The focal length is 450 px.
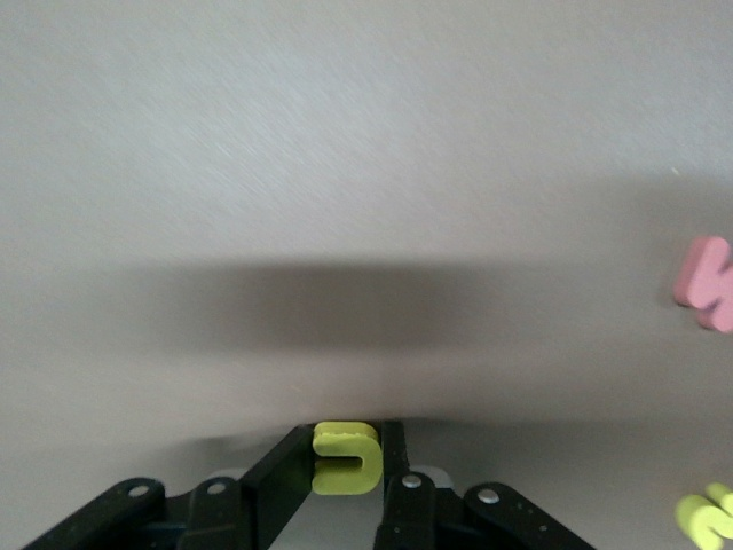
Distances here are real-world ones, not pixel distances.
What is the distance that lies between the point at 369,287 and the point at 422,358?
0.032 meters

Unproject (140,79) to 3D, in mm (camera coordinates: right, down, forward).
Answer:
(-70, -61, 134)

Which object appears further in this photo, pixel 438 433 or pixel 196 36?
pixel 438 433

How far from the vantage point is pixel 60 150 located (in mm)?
135

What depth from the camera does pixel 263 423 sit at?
15.4 centimetres

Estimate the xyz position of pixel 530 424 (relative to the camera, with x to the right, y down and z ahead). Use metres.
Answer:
(0.060, 0.054, 0.164)

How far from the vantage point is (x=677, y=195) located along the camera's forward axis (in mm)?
155

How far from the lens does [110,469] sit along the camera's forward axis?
152 millimetres

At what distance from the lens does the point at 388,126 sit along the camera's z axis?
0.143m

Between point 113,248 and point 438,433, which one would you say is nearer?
point 113,248

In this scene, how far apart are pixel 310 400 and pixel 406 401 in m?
0.034

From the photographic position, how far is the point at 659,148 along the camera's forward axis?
0.499ft

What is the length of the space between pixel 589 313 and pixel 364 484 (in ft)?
0.325

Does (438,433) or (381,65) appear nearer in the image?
(381,65)

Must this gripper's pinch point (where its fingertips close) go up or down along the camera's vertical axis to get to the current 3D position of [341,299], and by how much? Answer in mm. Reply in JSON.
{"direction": "up", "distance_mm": 56}

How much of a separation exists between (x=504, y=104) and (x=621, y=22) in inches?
1.85

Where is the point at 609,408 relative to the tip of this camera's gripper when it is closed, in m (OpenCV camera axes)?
(0.101, -0.014, 0.002)

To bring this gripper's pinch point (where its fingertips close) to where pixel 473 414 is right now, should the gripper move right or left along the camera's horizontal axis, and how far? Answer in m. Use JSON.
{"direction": "right", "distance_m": 0.048}

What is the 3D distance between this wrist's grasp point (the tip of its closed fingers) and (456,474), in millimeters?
44

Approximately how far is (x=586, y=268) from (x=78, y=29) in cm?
18.0

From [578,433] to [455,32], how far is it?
0.487 feet

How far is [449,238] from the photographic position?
15.0 centimetres

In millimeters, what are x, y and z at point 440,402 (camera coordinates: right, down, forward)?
(25, 44, 159)

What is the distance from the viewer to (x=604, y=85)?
14.7 centimetres

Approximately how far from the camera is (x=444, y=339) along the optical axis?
0.511ft
